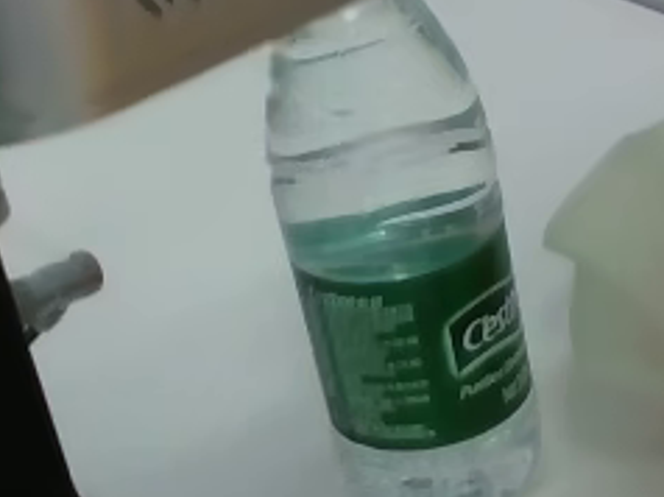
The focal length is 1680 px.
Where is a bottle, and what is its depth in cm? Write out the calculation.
Pixel: (389, 196)
Opposite edges: (296, 279), (507, 237)
Apparent size = √((507 − 296)² + (279 − 237)²) = 215 px
Actual size ≈ 5.7 cm
Depth = focal length × actual size / apparent size = 1680 × 5.7 / 215 = 44.5 cm
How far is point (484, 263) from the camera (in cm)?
43.9
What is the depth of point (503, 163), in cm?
67.0
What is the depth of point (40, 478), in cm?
30.2
